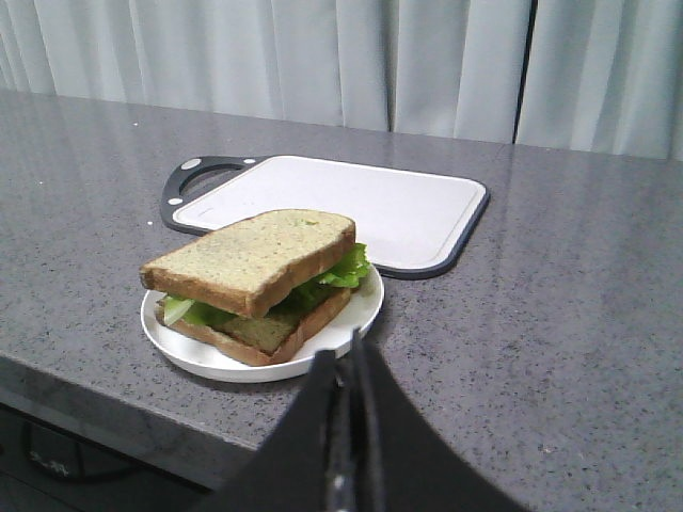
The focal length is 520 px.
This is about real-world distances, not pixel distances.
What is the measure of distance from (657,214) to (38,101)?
1.14 m

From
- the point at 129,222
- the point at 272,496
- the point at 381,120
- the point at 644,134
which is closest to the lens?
the point at 272,496

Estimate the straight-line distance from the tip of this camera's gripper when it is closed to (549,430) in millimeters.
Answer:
240

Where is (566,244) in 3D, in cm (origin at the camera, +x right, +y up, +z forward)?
(22.1, -0.1, 51.2)

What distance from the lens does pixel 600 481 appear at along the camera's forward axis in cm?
27.9

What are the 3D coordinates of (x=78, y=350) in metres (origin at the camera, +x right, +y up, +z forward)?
(-0.189, -0.077, 0.384)

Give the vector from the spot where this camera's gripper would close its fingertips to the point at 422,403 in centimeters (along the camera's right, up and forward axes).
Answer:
(4.9, -6.8, 21.3)

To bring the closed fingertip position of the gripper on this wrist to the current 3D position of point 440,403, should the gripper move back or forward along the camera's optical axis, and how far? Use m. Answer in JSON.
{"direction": "forward", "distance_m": 0.213}

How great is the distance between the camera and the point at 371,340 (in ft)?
1.26

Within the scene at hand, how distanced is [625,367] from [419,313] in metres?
0.14

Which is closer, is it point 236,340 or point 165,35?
point 236,340

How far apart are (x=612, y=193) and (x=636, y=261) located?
6.56 inches

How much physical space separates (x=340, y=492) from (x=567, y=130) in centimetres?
78.4

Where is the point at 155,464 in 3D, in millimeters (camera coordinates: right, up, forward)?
(-123, -149, 357)

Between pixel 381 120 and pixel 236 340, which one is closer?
pixel 236 340

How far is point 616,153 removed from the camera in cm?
74.7

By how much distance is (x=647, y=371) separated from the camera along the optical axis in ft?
1.15

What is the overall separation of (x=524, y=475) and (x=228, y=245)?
24.3cm

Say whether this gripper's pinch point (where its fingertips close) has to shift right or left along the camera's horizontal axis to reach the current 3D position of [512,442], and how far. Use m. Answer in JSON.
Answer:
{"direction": "right", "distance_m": 0.097}

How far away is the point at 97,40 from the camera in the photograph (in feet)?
3.43

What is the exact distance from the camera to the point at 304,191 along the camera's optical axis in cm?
62.7

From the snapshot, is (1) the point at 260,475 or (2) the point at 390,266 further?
(2) the point at 390,266

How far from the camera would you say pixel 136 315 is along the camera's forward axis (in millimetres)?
421

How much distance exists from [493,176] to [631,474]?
45.2 centimetres

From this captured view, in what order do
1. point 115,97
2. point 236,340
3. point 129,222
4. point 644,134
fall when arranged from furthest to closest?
1. point 115,97
2. point 644,134
3. point 129,222
4. point 236,340

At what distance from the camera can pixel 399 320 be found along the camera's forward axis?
0.41m

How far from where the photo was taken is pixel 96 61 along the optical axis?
1069mm
